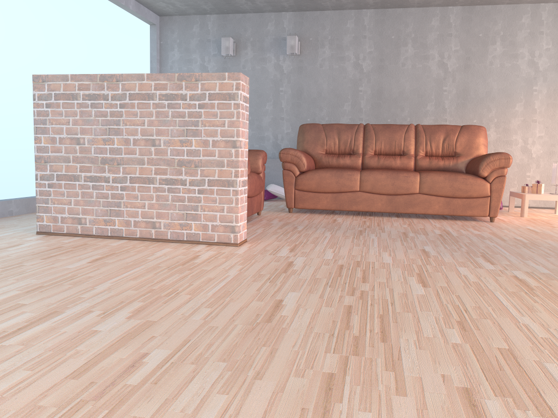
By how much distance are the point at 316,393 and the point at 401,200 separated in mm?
3697

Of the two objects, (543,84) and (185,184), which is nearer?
(185,184)

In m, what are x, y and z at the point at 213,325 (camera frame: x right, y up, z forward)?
(-0.22, -0.38, 1.59)

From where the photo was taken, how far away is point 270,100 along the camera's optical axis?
258 inches

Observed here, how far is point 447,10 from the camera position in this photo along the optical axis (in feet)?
19.7

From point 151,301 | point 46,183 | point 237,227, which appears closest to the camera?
point 151,301

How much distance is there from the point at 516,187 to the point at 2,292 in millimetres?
5831

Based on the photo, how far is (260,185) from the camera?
4351 mm

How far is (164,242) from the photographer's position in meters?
3.08

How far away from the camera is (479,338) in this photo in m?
1.53

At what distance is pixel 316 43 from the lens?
6.35m

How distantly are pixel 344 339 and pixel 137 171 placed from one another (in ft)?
6.68

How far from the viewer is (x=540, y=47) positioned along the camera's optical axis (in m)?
5.84

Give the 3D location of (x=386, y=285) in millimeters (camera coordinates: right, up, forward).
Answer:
(480, -341, 2155)

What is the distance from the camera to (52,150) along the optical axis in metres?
3.18

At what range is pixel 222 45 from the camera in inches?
253

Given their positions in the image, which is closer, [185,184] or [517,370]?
[517,370]

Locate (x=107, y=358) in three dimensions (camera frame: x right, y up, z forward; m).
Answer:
(-0.47, -0.41, 1.31)

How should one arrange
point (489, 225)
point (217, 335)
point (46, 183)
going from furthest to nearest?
1. point (489, 225)
2. point (46, 183)
3. point (217, 335)

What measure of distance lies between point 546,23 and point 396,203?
3.23 meters

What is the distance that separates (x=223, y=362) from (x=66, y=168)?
2344 millimetres

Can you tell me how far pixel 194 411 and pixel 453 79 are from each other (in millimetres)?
5919

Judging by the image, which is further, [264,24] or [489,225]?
[264,24]
